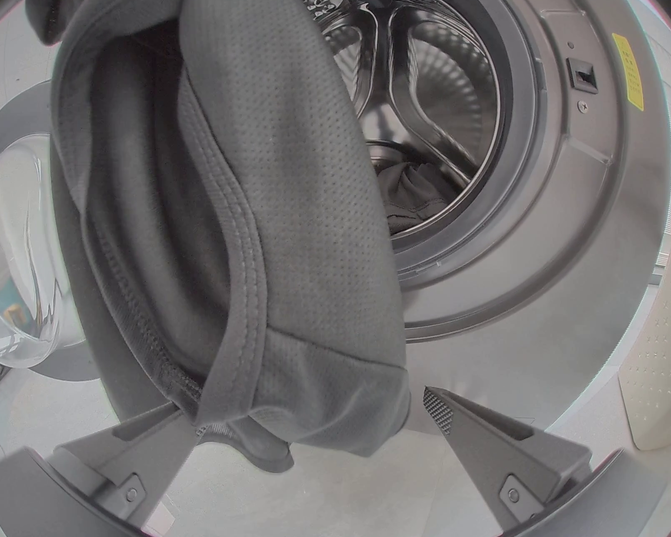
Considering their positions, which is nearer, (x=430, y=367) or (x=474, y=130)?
(x=430, y=367)

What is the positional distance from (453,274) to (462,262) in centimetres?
1.3

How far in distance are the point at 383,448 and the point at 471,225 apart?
373 millimetres

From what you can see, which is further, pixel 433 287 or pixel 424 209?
pixel 424 209

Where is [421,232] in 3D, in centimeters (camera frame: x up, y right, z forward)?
(3.7, 8.9, 21.5)

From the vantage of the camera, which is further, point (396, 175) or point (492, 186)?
point (396, 175)

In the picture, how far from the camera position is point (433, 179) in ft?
0.796

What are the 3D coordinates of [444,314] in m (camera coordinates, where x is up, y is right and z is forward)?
(-0.040, 0.099, 0.183)

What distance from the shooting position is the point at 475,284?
16.0cm

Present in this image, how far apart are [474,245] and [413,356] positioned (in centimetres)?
13.3

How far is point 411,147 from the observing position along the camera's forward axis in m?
0.371

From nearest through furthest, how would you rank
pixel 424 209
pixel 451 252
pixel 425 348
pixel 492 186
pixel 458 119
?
pixel 492 186 → pixel 451 252 → pixel 425 348 → pixel 424 209 → pixel 458 119

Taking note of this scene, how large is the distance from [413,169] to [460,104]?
215mm

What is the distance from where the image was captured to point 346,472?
0.268 meters

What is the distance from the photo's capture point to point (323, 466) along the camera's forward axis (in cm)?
28.2

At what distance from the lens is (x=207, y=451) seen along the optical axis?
305 mm

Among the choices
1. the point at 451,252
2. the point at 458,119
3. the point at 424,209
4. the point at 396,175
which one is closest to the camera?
the point at 451,252

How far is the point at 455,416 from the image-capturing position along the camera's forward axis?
72 millimetres

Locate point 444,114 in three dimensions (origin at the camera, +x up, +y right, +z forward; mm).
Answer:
(279, 201, 324)

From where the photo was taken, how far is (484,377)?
0.194 m

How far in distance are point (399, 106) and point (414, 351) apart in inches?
15.73

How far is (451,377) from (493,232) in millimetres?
166

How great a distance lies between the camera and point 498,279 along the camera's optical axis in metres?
0.149
